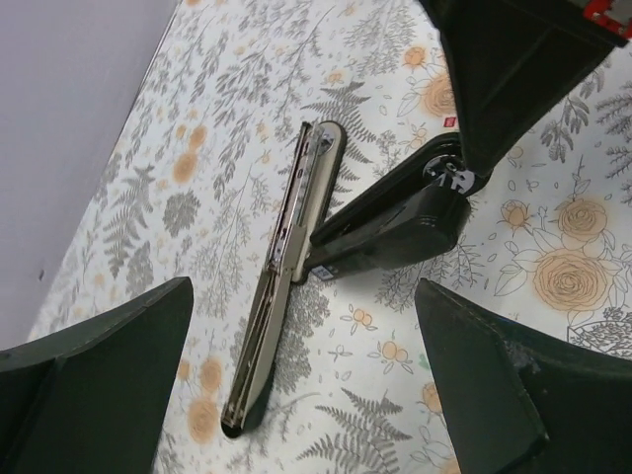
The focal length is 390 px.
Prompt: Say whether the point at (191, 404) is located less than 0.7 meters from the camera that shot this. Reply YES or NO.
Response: YES

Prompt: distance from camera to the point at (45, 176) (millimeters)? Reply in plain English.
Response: The range from the camera to the point at (45, 176) is 556 millimeters.

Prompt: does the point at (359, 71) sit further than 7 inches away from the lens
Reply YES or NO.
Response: YES

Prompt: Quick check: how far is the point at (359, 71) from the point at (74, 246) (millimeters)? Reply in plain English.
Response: The estimated distance from the point at (74, 246) to the point at (359, 71) is 472 millimeters.

